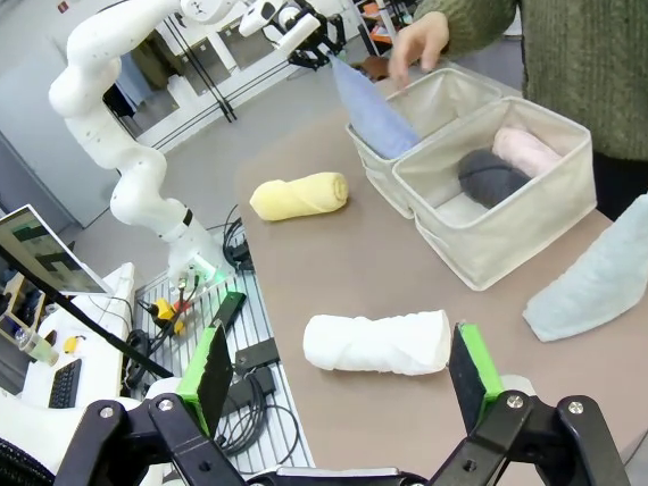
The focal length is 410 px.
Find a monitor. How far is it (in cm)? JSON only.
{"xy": [21, 231], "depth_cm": 93.5}
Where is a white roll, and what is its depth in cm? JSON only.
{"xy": [410, 344], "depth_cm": 51.6}
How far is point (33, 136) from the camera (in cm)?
352.2
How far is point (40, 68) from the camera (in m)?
3.235
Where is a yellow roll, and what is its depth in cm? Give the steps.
Pixel: (320, 193)
Edge pixels: (296, 180), (302, 215)
Size in the image = sqrt((302 - 296)^2 + (215 - 180)^2) = 36 px
True size ≈ 7.8 cm
Depth = focal length * true size / size in the image = 410 * 7.8 / 36 = 88.8 cm
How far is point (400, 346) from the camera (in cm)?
52.2
